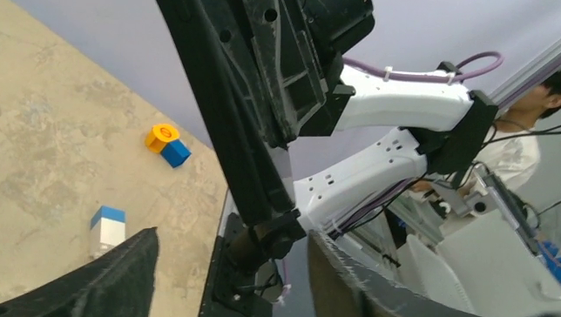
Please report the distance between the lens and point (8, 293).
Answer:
34.1 centimeters
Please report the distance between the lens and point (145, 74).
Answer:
76.0 centimeters
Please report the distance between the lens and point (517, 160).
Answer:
128.8 centimeters
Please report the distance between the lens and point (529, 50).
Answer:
73.2 centimeters
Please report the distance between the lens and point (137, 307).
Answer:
11.1 centimeters
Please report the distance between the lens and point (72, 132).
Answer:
55.1 centimeters
